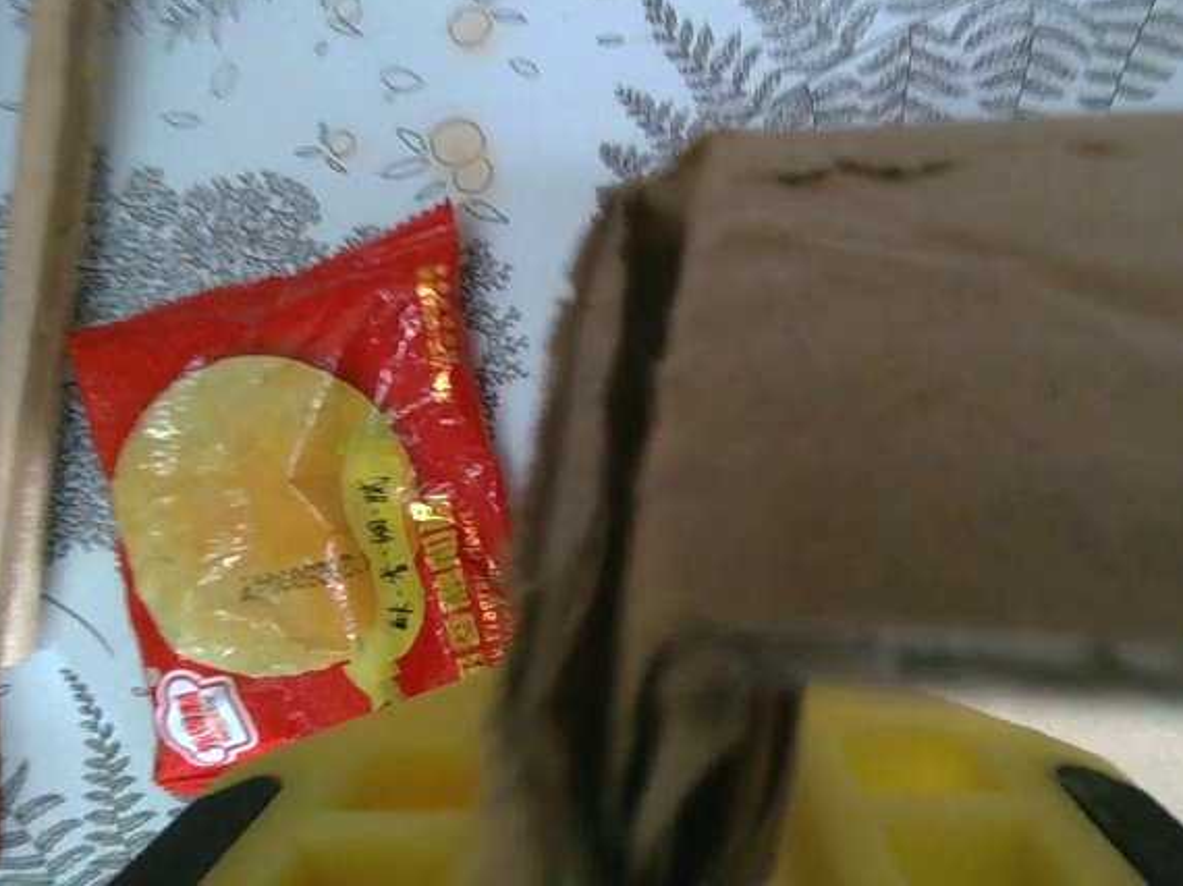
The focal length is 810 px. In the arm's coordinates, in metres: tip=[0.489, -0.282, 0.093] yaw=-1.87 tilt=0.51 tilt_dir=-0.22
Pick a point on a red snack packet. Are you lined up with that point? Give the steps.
Red snack packet: at (293, 513)
Spot straight below the gripper: (680, 581)
Error right in the picture: about -0.072 m
Error up in the picture: about 0.016 m
Picture right, in the arm's axes = (cos(yaw), sin(yaw)) = (cos(-1.87), sin(-1.87)) = (-0.295, -0.956)
Picture up, in the arm's axes = (-sin(yaw), cos(yaw)) = (0.956, -0.295)
Move = error right * picture right + error up * picture up = -0.072 * (-0.295, -0.956) + 0.016 * (0.956, -0.295) = (0.037, 0.064) m
New position = tip + move = (0.489, -0.282) + (0.037, 0.064) = (0.526, -0.218) m
Length of the move = sqrt(0.037^2 + 0.064^2) = 0.074 m
Lined up (within 0.02 m)? 0.074 >= 0.02, so no
